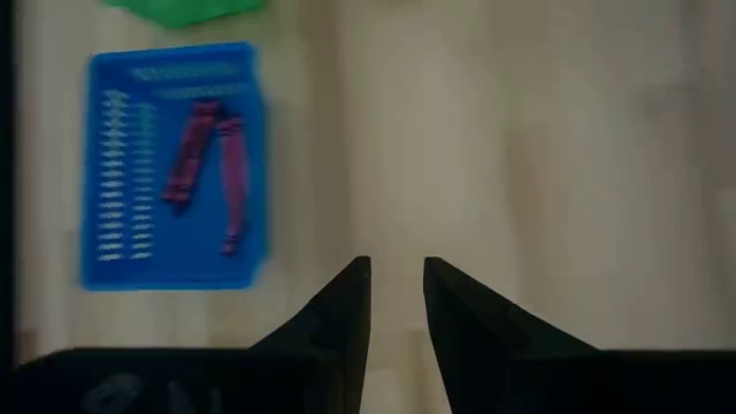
Could you estimate how far point [406, 392] is from the camera?
A: 0.26 metres
B: 0.51 metres
-> A: 0.26 metres
need distance point [50, 331] to point [395, 33]
A: 0.35 metres
B: 0.17 metres
C: 0.04 metres
D: 0.08 metres
-> A: 0.35 metres
What's the difference between how far point [64, 214] is and how far point [646, 192] is from the camera?
A: 0.07 metres
B: 0.04 metres
C: 0.13 metres
-> B: 0.04 metres
Estimate the camera's range to point [395, 33].
A: 0.49 metres
B: 0.87 metres
C: 0.16 metres
D: 0.28 metres
-> D: 0.28 metres
Estimate the distance between the camera and point [599, 158].
A: 0.53 metres
B: 0.06 metres
C: 0.13 metres
D: 0.26 metres
-> D: 0.26 metres
Looking at this photo, what's the depth of point [360, 97]?
A: 0.86 metres
B: 1.52 metres
C: 0.49 metres
D: 0.28 metres
-> D: 0.28 metres
